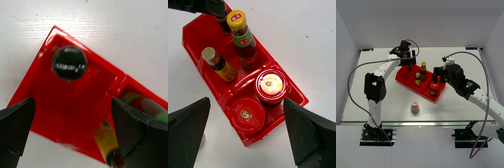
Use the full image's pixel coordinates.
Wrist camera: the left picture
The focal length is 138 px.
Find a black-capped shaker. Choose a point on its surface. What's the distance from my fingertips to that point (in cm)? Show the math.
Where the fingertips would meet: pixel (72, 100), depth ≈ 14.9 cm
Black-capped shaker: pixel (69, 63), depth ≈ 15.1 cm
Forward = object depth - fingertip depth = 15.1 - 14.9 = 0.2 cm
Right of the fingertips ≈ -0.3 cm
Down from the fingertips ≈ -4.1 cm
Distance = √(forward² + right² + down²) = √(0.2² + (-0.3)² + (-4.1)²) = 4.1 cm
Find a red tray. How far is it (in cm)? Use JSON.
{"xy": [55, 105], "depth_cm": 27.9}
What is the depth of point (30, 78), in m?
0.182
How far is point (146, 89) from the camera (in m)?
0.213
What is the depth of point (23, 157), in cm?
30.1
